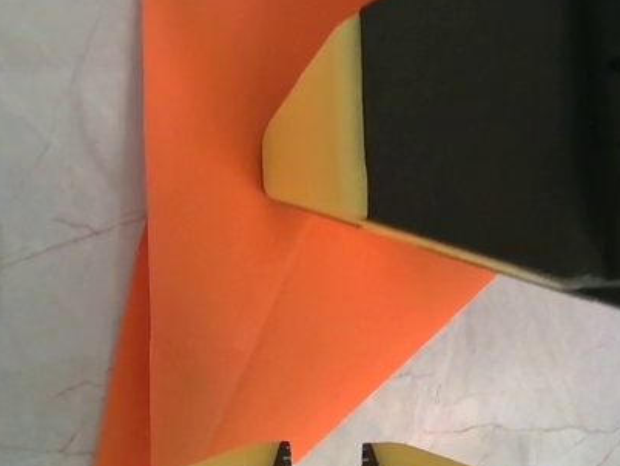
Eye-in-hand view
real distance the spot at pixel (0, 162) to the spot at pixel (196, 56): 0.043m
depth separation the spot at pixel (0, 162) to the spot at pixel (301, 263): 0.032m
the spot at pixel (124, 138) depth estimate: 0.116m
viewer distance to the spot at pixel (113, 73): 0.116m
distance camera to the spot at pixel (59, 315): 0.108m
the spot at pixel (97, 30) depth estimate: 0.115m
